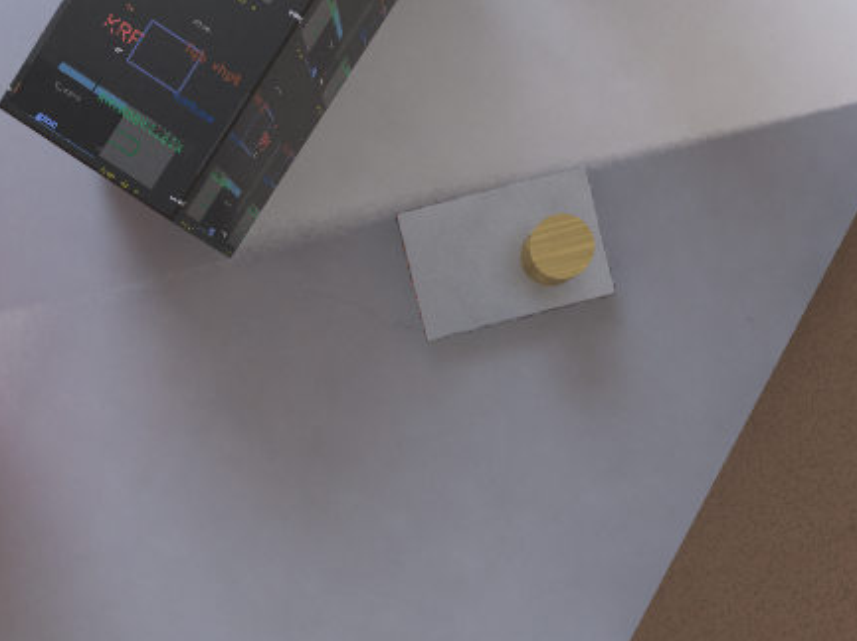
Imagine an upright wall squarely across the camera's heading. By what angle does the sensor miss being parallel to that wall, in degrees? 87
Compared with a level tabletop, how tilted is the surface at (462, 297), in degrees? 0
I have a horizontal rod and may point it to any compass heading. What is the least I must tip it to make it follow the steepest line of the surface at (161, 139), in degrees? 0
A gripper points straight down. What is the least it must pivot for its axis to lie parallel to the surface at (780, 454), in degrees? 0
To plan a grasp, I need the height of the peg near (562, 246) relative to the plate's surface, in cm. 2.5
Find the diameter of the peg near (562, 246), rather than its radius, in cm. 2.0
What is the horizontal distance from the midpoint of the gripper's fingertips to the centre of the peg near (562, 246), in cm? 9.9
